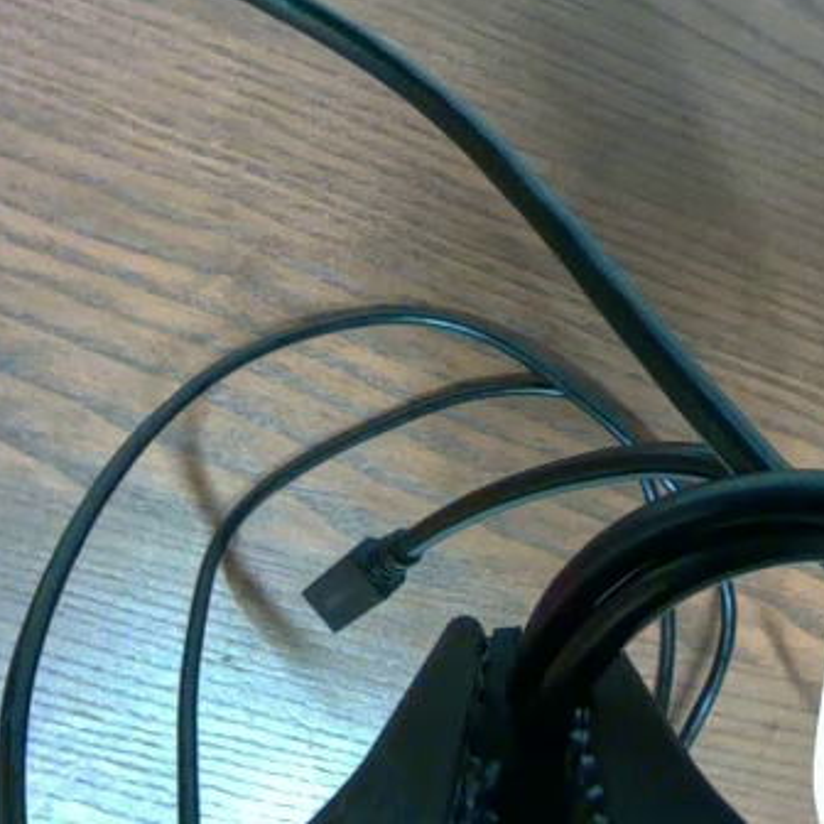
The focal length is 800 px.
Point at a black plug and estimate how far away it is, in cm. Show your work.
Pixel: (364, 579)
Opposite edges: (319, 616), (398, 549)
Apparent size = sqrt((398 - 319)**2 + (616 - 549)**2) = 104 px
Physical size ~ 2.9 cm
Distance = focal length * physical size / apparent size = 800 * 2.9 / 104 = 22.3 cm
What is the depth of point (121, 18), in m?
0.230
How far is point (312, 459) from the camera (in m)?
0.229
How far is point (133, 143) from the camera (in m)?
0.227
